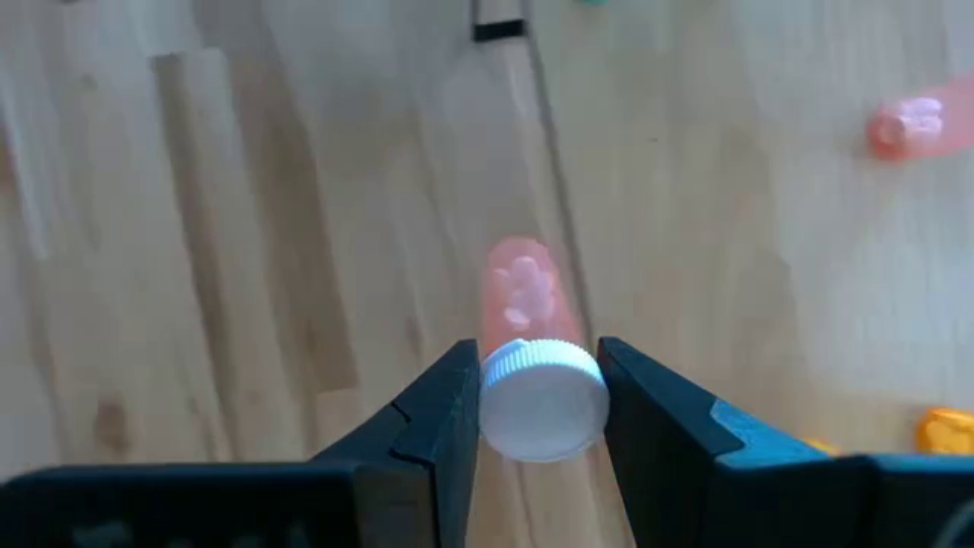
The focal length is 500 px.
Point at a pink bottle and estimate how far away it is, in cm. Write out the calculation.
Position in the image: (921, 127)
Opposite edges: (916, 95), (936, 154)
Size in pixels = √((936 - 916)² + (154 - 95)²) = 62 px
Physical size ≈ 2.4 cm
Depth = focal length · physical size / size in pixels = 500 · 2.4 / 62 = 19.4 cm
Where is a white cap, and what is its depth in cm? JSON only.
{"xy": [542, 385], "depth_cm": 9.1}
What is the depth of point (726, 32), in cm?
18.3
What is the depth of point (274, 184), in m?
0.312
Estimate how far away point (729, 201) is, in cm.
18.4
